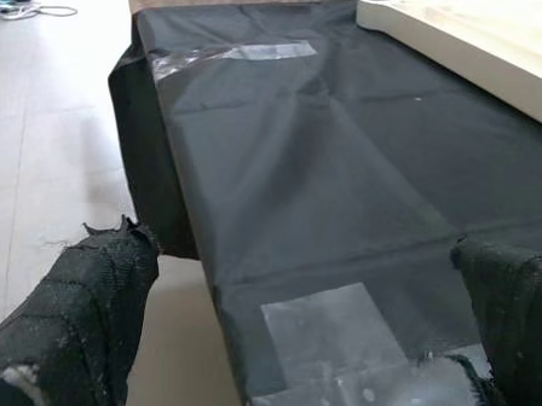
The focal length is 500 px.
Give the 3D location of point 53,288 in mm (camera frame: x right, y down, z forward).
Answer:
(-33, 13, 76)

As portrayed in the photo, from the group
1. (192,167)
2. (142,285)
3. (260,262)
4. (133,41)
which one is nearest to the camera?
(142,285)

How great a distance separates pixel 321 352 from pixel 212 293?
0.071 meters

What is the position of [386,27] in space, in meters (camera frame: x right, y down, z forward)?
(0.153, -0.233, 0.639)

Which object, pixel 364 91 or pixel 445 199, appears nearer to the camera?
pixel 445 199

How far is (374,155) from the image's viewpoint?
1.245 feet

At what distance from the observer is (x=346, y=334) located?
242 mm

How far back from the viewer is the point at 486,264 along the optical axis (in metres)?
0.094

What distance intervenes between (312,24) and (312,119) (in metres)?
0.293

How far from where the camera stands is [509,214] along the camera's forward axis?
12.72 inches

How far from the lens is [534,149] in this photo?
39.9 cm

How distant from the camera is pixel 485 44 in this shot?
1.702ft

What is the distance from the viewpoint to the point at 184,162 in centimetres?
37.3

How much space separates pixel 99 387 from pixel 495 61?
510mm

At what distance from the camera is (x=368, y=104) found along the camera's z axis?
1.491 feet

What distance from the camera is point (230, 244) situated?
0.294 meters

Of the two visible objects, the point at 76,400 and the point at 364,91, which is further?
the point at 364,91

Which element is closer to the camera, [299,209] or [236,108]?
[299,209]

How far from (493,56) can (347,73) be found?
5.77 inches

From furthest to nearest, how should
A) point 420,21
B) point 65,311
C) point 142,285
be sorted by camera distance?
1. point 420,21
2. point 142,285
3. point 65,311

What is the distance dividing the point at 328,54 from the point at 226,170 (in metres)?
0.272

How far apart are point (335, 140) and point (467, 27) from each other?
0.982 feet

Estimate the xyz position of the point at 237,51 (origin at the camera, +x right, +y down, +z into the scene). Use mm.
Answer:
(-38, -173, 557)
